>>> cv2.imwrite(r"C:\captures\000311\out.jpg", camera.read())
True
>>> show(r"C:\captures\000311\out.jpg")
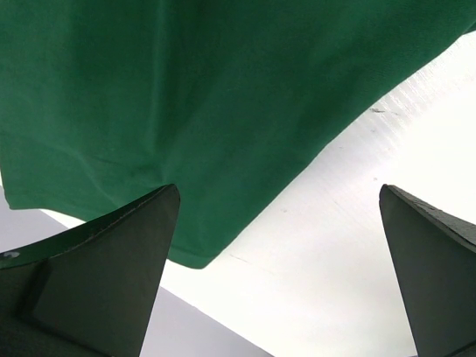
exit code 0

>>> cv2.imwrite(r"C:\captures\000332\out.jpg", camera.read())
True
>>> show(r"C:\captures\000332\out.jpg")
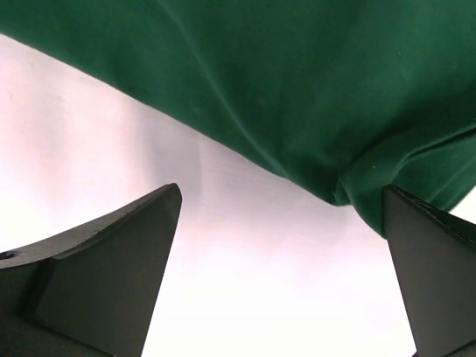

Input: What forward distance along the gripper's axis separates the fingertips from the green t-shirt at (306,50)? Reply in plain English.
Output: 3.3 cm ahead.
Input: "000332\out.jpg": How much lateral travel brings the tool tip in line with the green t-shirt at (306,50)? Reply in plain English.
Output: For the green t-shirt at (306,50): 1.3 cm to the right.
